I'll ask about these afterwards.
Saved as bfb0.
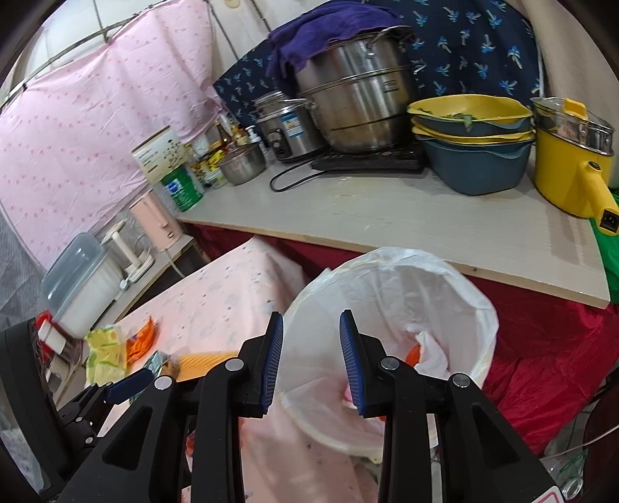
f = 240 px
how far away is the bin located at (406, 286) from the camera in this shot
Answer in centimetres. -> about 31.0 centimeters
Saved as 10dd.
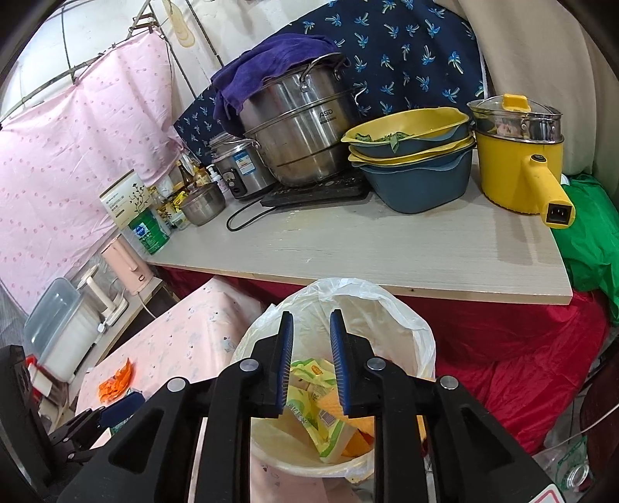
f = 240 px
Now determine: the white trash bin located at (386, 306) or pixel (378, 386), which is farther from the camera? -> the white trash bin located at (386, 306)
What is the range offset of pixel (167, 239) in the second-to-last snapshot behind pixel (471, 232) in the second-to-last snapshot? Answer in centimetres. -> about 57.6 centimeters
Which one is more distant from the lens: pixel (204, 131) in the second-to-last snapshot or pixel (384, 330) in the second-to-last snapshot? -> pixel (204, 131) in the second-to-last snapshot
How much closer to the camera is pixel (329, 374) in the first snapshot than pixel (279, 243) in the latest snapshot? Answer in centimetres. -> 12.9 centimeters
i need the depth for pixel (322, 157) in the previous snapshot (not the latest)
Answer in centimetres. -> about 56.7 centimeters
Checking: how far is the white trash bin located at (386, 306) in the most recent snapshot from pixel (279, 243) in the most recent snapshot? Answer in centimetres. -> about 27.6 centimeters
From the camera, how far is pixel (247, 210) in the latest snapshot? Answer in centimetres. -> about 73.3 centimeters
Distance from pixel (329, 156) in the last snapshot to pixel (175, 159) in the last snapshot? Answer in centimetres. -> about 113.4 centimeters
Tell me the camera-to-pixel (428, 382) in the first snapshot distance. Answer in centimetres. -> about 6.9 centimeters
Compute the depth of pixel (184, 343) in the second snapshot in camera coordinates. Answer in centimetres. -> about 39.4 centimeters
